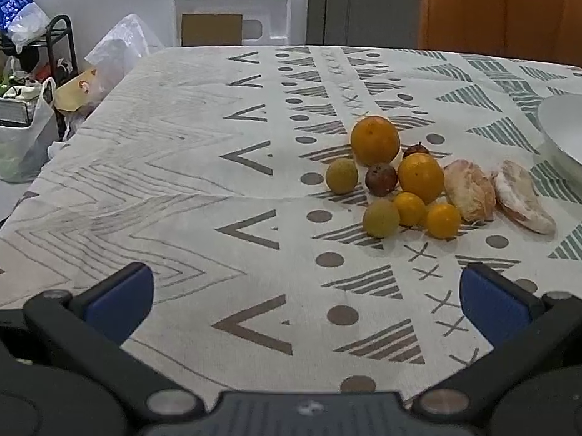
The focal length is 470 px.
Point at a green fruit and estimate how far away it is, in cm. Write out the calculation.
Pixel: (381, 219)
Edges: (381, 199), (381, 238)
Span in the image = 238 − 199 = 39 px
Physical span ≈ 2.7 cm
Depth = focal length × physical span / span in the image = 470 × 2.7 / 39 = 32.5 cm
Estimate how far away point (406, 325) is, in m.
0.258
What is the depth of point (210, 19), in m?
1.760
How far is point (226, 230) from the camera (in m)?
0.323
